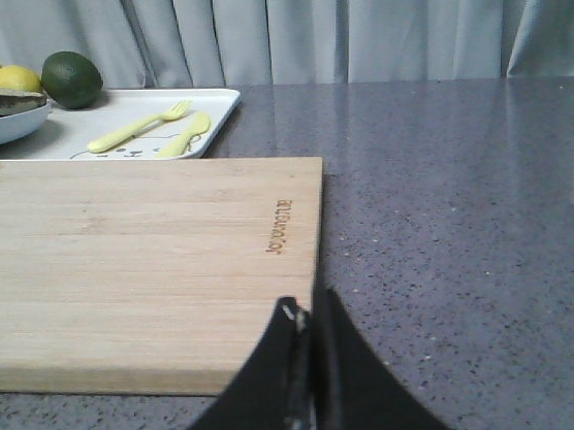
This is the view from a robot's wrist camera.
Q: Camera-to-pixel (x=524, y=396) range?
1) 0.208 metres
2) 0.061 metres
3) 0.385 metres
4) 0.113 metres
A: 1
Q: what depth is pixel (x=525, y=171) at
1) 0.417 metres
2) 0.230 metres
3) 0.127 metres
4) 0.070 metres
A: 1
Q: Tell me how far it is between pixel (x=34, y=295) and pixel (x=338, y=147).
1) 0.145 metres
2) 0.307 metres
A: 2
Q: Estimate the distance between the camera and pixel (x=328, y=242).
1) 0.045 metres
2) 0.168 metres
3) 0.087 metres
4) 0.326 metres
A: 4
Q: Range to pixel (x=34, y=295)?
1) 0.568 metres
2) 0.262 metres
A: 2
